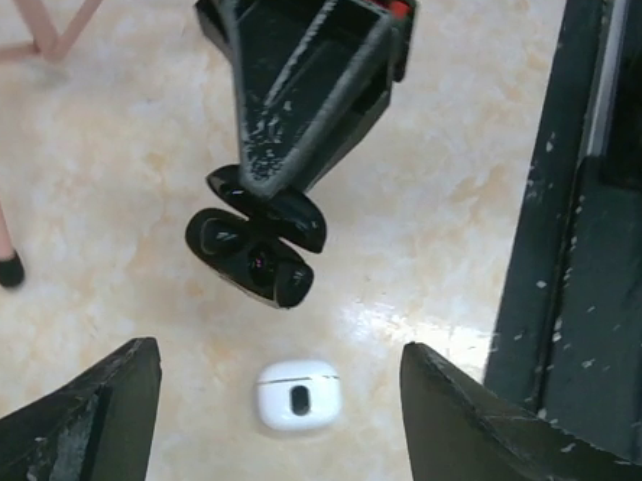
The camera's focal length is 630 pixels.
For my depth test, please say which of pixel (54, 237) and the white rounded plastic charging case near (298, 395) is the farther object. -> pixel (54, 237)
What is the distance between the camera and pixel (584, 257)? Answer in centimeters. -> 46
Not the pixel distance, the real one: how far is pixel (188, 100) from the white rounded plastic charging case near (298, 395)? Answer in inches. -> 10
